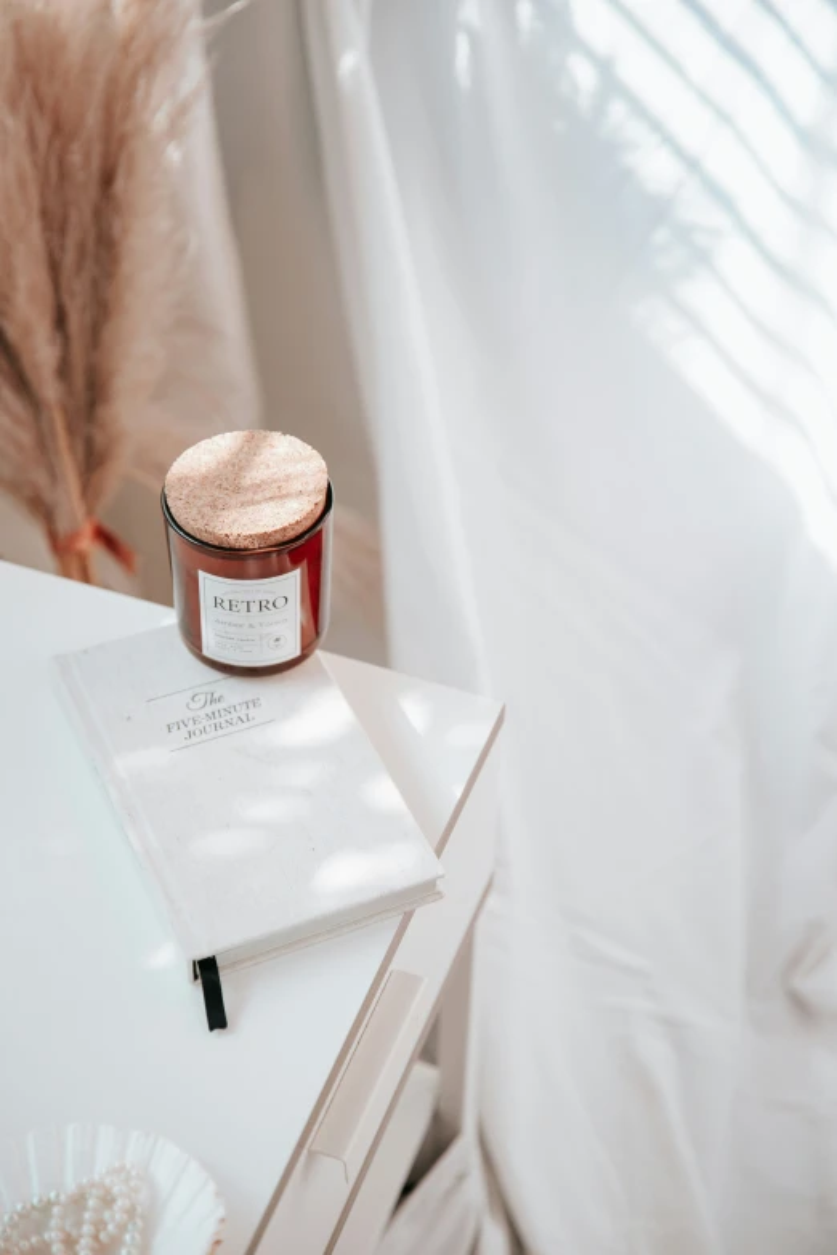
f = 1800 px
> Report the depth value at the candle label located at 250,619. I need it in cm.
88.7 cm
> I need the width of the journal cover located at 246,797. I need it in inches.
5.3 in
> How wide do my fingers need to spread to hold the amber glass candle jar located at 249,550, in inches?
3.1 in
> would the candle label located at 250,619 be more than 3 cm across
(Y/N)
Y
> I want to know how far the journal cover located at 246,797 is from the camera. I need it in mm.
876 mm
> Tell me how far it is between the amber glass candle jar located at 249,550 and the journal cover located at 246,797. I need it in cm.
12.1 cm
